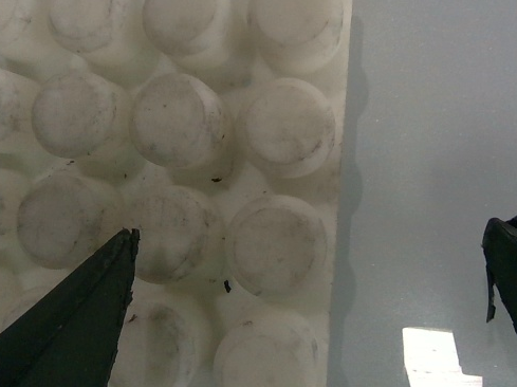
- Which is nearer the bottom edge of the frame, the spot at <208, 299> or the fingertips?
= the spot at <208, 299>
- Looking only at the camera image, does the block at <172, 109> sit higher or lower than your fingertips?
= higher
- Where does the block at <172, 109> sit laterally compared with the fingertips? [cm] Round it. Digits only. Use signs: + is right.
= -3
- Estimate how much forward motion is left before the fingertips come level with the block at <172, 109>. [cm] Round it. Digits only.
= 3
